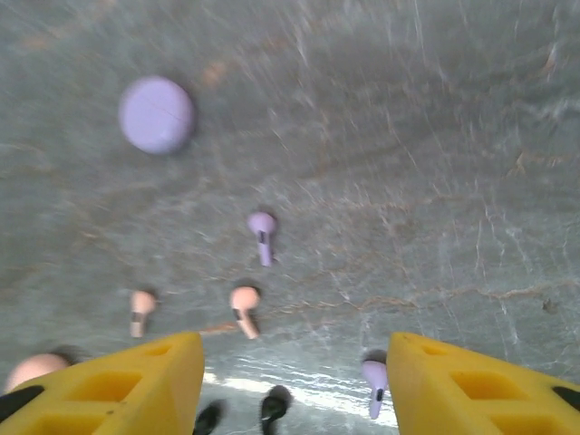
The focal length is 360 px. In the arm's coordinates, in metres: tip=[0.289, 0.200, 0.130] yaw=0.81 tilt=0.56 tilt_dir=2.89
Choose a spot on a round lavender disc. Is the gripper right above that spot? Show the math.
Round lavender disc: pixel (156, 114)
Going straight down, the gripper lands at: (354, 280)
Gap right in the picture ≈ -0.121 m
Gap up in the picture ≈ 0.103 m
Picture right, in the arm's axes = (cos(yaw), sin(yaw)) = (cos(0.81), sin(0.81)) = (0.689, 0.724)
Picture up, in the arm's axes = (-sin(yaw), cos(yaw)) = (-0.724, 0.689)
Move = gap right · picture right + gap up · picture up = -0.121 · (0.689, 0.724) + 0.103 · (-0.724, 0.689) = (-0.158, -0.017) m
New position = tip + move = (0.289, 0.200) + (-0.158, -0.017) = (0.131, 0.183) m
Length of the move = √((-0.158)² + (-0.017)²) = 0.159 m
Lined up (within 0.02 m)? 0.159 ≥ 0.02, so no
